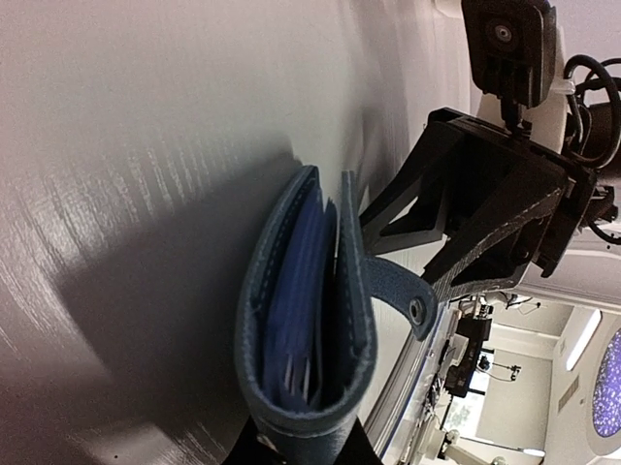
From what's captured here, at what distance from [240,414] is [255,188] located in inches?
2.83

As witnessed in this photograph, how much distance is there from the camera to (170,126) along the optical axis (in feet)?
0.198

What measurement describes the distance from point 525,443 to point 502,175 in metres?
5.783

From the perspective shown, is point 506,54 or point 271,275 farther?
point 506,54

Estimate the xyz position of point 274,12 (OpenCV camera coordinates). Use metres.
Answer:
(-0.008, -0.060, 0.078)

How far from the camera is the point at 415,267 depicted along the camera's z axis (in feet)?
0.897

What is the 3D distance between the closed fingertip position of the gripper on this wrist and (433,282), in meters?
0.060

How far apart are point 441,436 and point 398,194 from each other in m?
1.100

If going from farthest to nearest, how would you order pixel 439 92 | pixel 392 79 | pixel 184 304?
1. pixel 439 92
2. pixel 392 79
3. pixel 184 304

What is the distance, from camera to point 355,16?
0.386ft

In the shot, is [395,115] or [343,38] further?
[395,115]

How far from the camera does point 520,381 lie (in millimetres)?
4357

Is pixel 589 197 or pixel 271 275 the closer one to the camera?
pixel 271 275

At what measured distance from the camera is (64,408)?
46mm

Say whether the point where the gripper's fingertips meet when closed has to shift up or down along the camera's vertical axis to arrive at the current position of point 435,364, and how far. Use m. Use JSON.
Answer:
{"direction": "down", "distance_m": 0.243}

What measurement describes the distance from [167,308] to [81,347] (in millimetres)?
22

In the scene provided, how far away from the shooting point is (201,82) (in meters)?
0.064

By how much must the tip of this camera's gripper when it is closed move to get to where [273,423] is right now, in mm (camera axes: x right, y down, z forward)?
(-4, -23, -49)

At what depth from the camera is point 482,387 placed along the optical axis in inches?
179.10

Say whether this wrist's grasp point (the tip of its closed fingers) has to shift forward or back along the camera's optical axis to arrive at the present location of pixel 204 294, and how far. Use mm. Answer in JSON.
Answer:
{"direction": "back", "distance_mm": 17}

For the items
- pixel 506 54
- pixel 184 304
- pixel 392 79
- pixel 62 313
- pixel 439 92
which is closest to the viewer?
pixel 62 313

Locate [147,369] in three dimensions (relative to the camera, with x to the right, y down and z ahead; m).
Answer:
(-0.034, 0.032, 0.063)

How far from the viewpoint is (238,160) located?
0.078 metres

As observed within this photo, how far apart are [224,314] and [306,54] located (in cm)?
8.1

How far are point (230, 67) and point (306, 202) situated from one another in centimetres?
4.0

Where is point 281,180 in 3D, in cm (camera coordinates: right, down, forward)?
(-0.6, -1.3, 9.5)

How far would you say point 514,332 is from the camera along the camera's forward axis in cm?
482.3
